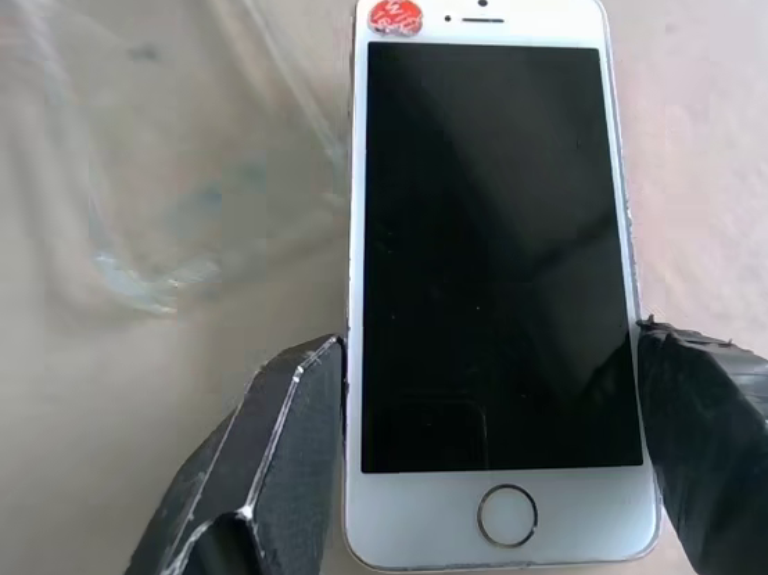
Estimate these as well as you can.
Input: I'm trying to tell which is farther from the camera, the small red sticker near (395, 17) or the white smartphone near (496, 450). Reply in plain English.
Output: Depth comparison of the small red sticker near (395, 17) and the white smartphone near (496, 450): the farther is the small red sticker.
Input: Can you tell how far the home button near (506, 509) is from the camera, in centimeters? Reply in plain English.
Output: The distance between the lens and the home button near (506, 509) is 9 centimeters.
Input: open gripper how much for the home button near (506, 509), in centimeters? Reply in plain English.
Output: The width across the home button near (506, 509) works out to 1 centimeter.
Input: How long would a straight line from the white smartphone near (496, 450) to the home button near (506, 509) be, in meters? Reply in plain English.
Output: The white smartphone near (496, 450) and the home button near (506, 509) sit about 0.01 meters from each other.
